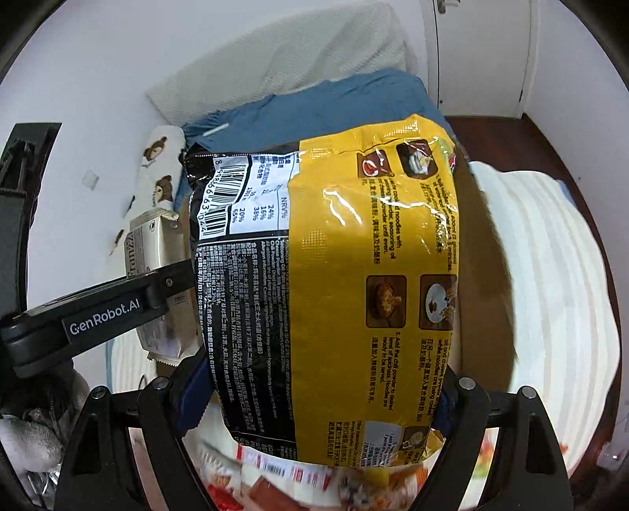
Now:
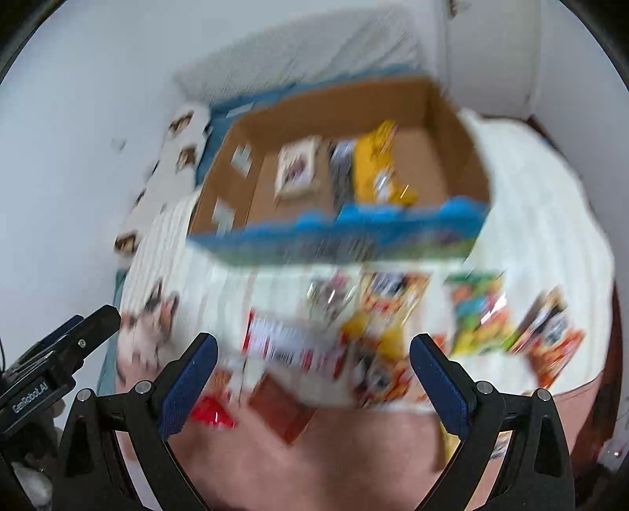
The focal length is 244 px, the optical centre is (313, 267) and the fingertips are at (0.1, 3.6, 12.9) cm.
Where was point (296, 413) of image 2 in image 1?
[292, 507]
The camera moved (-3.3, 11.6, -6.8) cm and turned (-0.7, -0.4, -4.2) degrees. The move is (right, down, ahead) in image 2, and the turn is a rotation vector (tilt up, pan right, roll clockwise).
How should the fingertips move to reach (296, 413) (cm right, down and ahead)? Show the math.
Same point in image 1: (292, 507)
Lens distortion: too large to triangulate
Depth ≈ 26.3 cm
Right of the camera ≈ -2.1 cm
Down from the camera ≈ 18.1 cm
From the fingertips = (right, down, depth) - fingertips = (-2.1, 18.1, 26.3) - (0.1, 3.6, 12.9) = (-2.2, 14.5, 13.4) cm
Between the fingers? no
